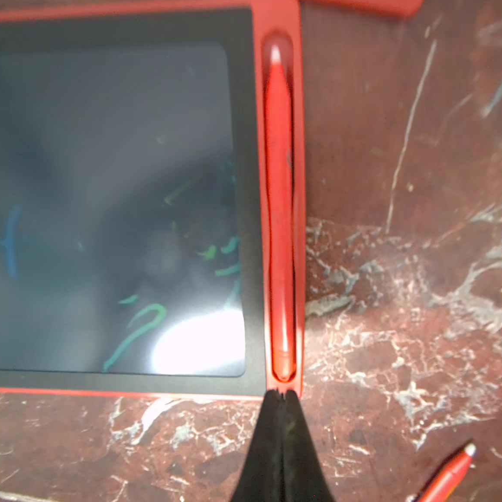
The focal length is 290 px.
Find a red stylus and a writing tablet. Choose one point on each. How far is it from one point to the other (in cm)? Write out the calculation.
Red stylus: pixel (278, 100), depth ≈ 9.9 cm
Writing tablet: pixel (70, 215), depth ≈ 11.5 cm
Offset in the image plane ≈ 8.9 cm
Depth offset = 11.5 − 9.9 = 1.6 cm
Distance = √(offset in the image plane² + depth offset²) = √(8.9² + 1.6²) = 9.0 cm
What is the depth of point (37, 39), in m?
0.100
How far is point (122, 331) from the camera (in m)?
0.126
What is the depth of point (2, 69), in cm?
10.3
